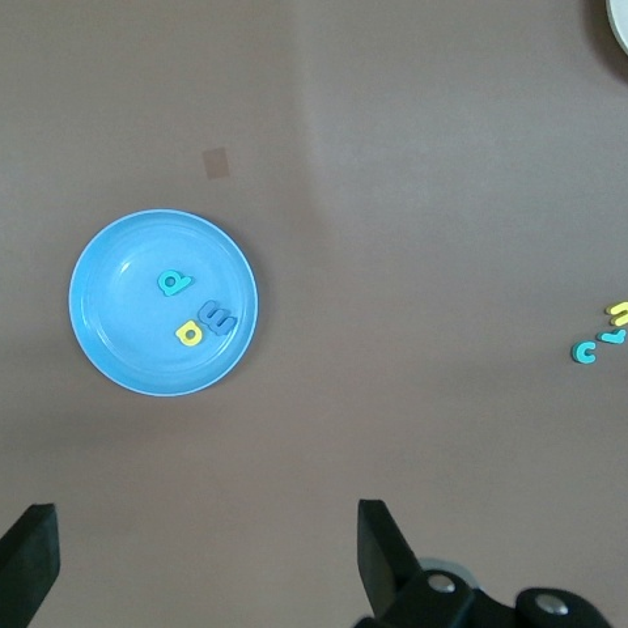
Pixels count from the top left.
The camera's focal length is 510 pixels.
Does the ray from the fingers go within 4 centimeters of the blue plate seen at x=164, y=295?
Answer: No
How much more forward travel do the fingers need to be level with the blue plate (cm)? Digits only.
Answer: 39.4
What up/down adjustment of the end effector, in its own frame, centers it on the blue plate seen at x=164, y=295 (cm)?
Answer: up: 5.5
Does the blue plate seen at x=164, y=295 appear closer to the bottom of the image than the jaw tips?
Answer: No
